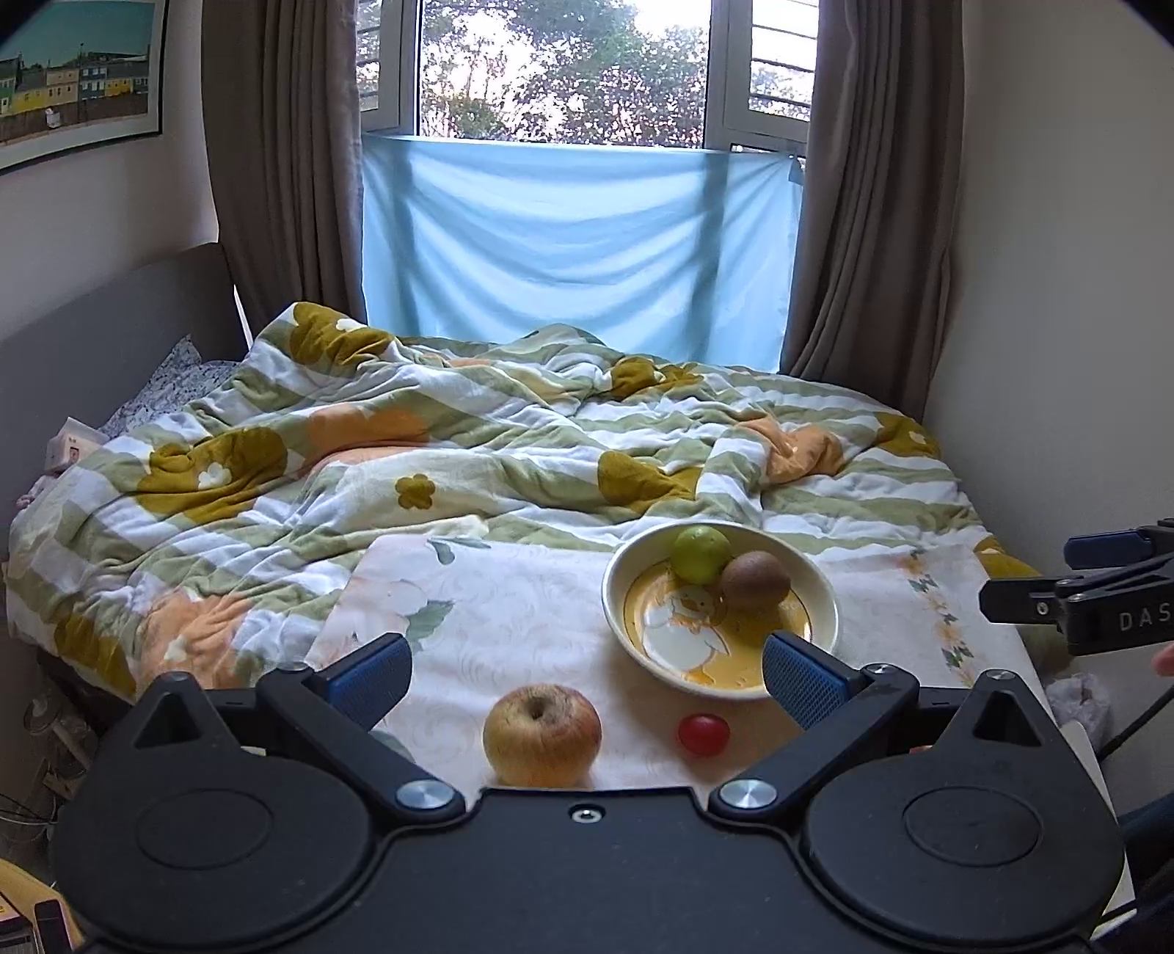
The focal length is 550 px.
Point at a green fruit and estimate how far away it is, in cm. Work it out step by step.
Pixel: (703, 552)
Opposite edges: (682, 581), (717, 529)
Size in the image = sqrt((717 - 682)^2 + (581 - 529)^2) = 63 px
Physical size: about 5.3 cm
Depth = focal length * physical size / size in the image = 550 * 5.3 / 63 = 46.3 cm
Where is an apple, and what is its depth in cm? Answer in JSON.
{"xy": [541, 734], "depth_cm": 28.7}
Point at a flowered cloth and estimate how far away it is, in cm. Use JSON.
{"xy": [514, 595], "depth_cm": 45.7}
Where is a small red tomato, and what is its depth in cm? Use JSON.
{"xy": [703, 734], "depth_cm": 33.2}
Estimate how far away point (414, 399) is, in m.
0.952
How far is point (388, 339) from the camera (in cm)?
104.2
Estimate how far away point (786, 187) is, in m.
1.273
